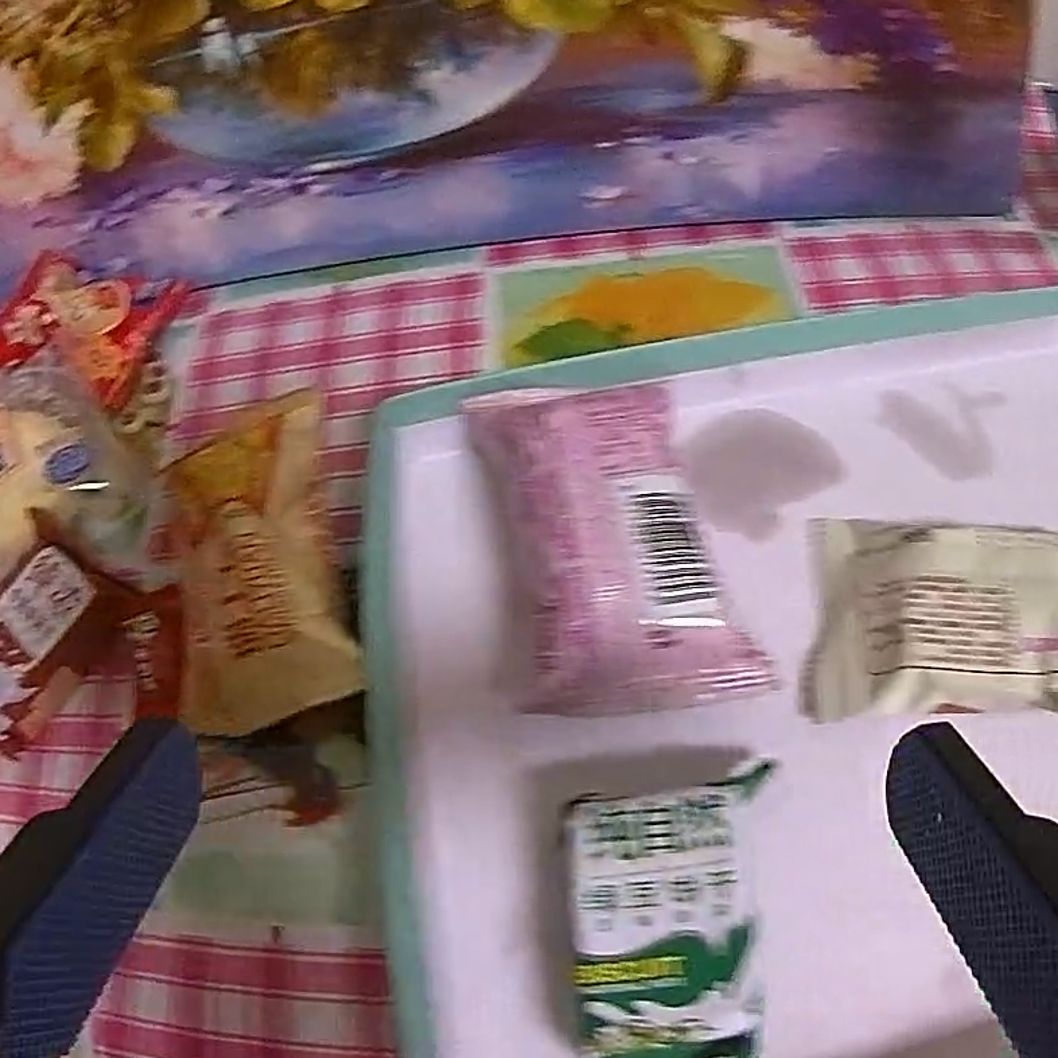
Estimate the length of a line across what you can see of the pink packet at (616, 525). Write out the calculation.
Physical span ≈ 9.0 cm
Endpoints: (592, 392), (651, 711)
Apparent span = √((651 − 592)² + (711 − 392)²) = 324 px
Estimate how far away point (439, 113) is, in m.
0.296
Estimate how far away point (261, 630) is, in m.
0.212
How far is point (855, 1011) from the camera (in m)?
0.165
